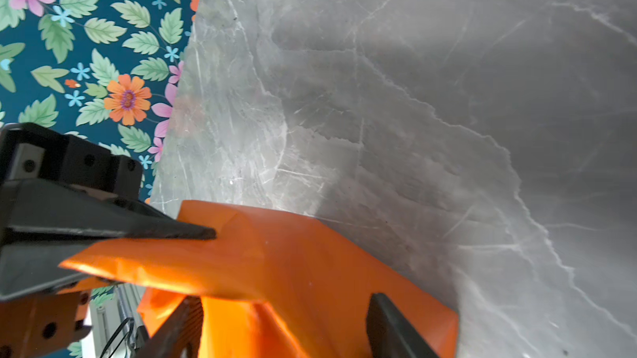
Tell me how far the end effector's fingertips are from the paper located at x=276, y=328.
1.3 cm
